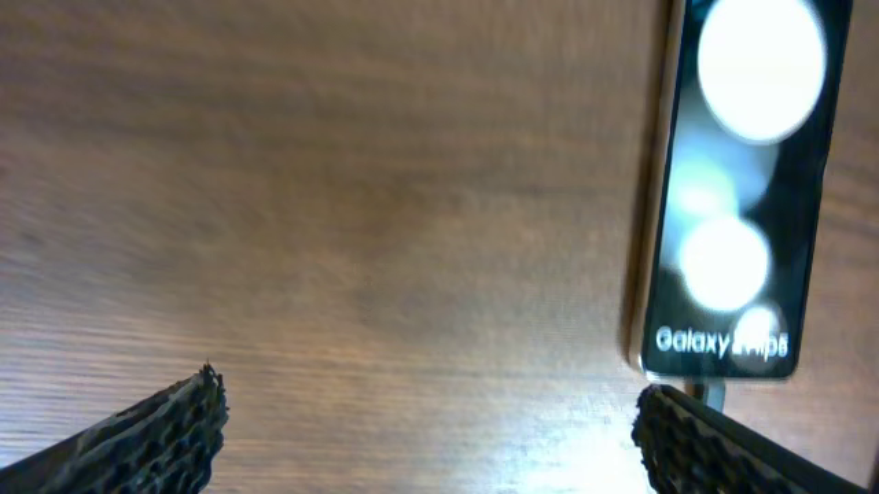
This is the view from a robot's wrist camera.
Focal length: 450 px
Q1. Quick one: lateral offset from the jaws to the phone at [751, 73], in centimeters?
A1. 11.3 centimetres to the right

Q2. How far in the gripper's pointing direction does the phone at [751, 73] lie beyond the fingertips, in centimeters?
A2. 10.1 centimetres

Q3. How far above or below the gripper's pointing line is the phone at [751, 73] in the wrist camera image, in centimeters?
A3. 5.9 centimetres up

